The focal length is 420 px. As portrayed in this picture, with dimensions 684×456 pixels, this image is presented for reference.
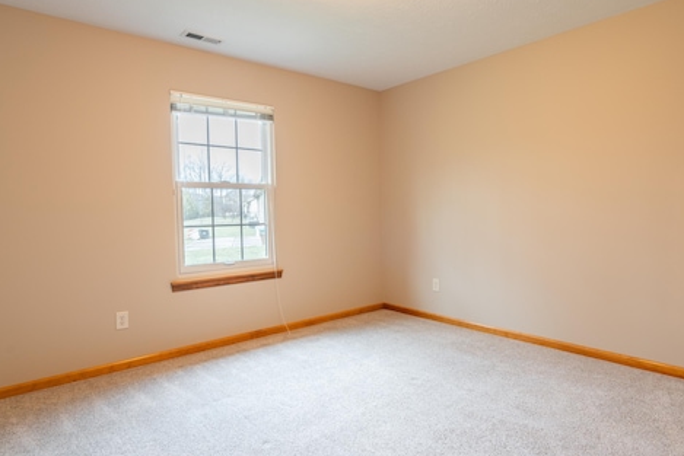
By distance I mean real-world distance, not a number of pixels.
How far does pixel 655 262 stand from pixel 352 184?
8.91 ft

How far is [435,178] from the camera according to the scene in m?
4.04

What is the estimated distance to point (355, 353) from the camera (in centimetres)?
324

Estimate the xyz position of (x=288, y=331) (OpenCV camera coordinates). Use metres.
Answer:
(-0.48, 0.95, 3.90)

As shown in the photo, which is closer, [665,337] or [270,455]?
[270,455]

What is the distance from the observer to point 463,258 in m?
3.81

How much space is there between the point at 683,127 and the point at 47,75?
4.00m

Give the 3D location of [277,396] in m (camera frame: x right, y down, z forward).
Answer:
(-0.37, 1.00, 2.52)

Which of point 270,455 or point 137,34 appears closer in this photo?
point 270,455

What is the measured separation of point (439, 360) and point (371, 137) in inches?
98.1

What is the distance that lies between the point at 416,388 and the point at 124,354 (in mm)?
2070

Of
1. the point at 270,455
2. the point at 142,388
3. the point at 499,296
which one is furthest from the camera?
the point at 499,296

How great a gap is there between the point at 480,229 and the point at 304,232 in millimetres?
1632

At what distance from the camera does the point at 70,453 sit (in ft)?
6.61

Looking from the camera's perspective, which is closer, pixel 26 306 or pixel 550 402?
pixel 550 402

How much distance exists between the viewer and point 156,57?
3.23 metres

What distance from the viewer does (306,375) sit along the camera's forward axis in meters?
2.85

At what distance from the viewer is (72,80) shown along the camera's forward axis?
2904 millimetres

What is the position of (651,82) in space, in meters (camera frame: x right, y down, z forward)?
(2.00, -0.94, 2.58)

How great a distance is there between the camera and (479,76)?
360 cm

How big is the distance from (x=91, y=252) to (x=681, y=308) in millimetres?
3875

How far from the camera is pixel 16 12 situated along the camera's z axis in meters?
2.73

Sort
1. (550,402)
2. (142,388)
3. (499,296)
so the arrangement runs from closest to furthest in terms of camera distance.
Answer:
(550,402)
(142,388)
(499,296)
